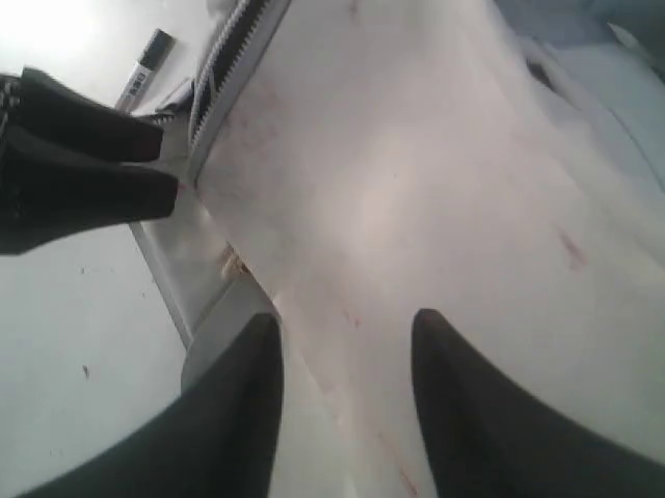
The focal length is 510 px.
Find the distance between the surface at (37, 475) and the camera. 42.2 centimeters from the camera.
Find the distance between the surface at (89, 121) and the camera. 28.8 centimeters from the camera.
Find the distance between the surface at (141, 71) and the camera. 43.8 centimeters from the camera.
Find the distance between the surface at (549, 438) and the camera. 6.8 centimeters from the camera.
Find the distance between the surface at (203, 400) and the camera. 8.2 centimeters from the camera.
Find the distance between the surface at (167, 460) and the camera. 6.6 centimeters from the camera.
